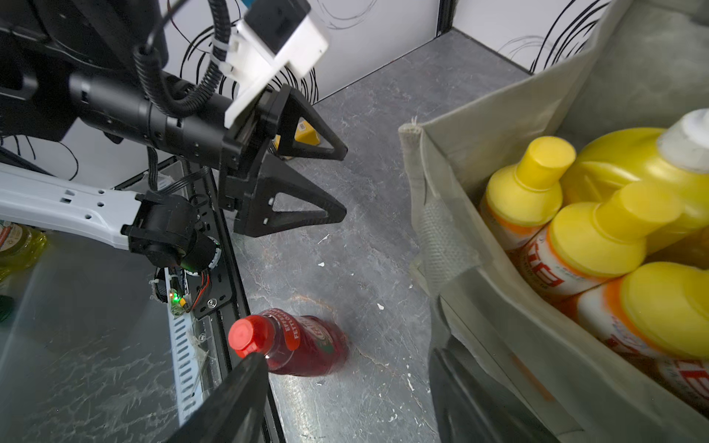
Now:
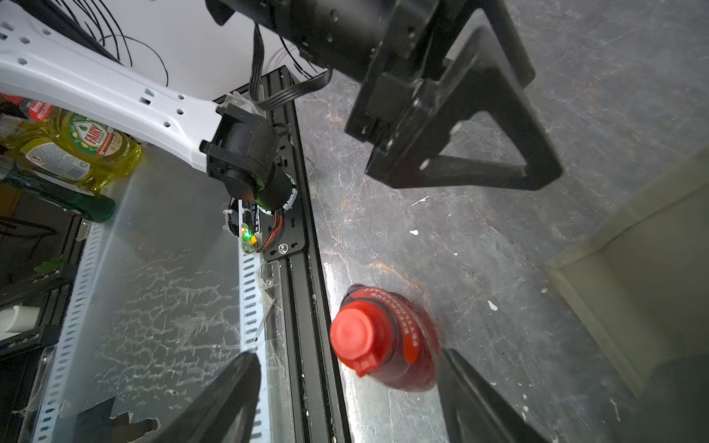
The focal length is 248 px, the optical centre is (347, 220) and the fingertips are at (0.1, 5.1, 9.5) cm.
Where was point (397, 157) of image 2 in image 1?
[247, 220]
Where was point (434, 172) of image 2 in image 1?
[277, 223]
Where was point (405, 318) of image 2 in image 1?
[287, 322]
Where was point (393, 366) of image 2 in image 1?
[280, 353]
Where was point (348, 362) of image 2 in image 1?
[240, 352]
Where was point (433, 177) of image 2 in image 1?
[277, 226]
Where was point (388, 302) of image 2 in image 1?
[276, 314]
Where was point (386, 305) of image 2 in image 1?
[273, 316]
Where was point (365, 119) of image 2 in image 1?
[227, 199]
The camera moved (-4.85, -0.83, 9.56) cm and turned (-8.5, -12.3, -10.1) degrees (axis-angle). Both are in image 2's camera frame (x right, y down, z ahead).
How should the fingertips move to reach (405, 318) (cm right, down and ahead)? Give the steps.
In image 1: (287, 322)
Lens distortion: small
Corrected for the turn = (287, 322) rotated by (8.5, 12.3, 10.1) degrees = (330, 272)
Shift in x = 330 - 405 = -75 px
Pixels from centre = 330 - 347 = -17 px
Depth = (focal length * move right - pixels from centre * move ahead) / shift = (248 * (-4.85) - (-17) * 9.56) / (-75) = (-1202.8 - (-162.52)) / (-75) = -1040.28 / (-75) = 13.9 cm
Right of the camera ~ 3.3 cm
Down from the camera ~ 5.2 cm
From the fingertips = (right, down, depth) - fingertips = (3.3, 5.2, 13.9) - (0.1, 5.1, 9.5) = (3.2, 0.1, 4.4) cm
If I closed now, would that point be between the fingertips? no
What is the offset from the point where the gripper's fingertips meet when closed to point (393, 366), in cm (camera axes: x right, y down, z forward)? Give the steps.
In image 1: (280, 353)
Lens distortion: small
Corrected for the turn = (280, 353) rotated by (8.5, 12.3, 10.1) degrees = (320, 297)
Shift in x = 320 - 393 = -73 px
Pixels from centre = 320 - 347 = -27 px
Depth = (focal length * move right - pixels from centre * move ahead) / shift = (248 * (-4.85) - (-27) * 9.56) / (-73) = (-1202.8 - (-258.12)) / (-73) = -944.68 / (-73) = 12.9 cm
Right of the camera ~ 2.4 cm
Down from the camera ~ 7.1 cm
From the fingertips = (right, down, depth) - fingertips = (2.4, 7.1, 12.9) - (0.1, 5.1, 9.5) = (2.3, 2.0, 3.4) cm
If I closed now, would that point be between the fingertips? no
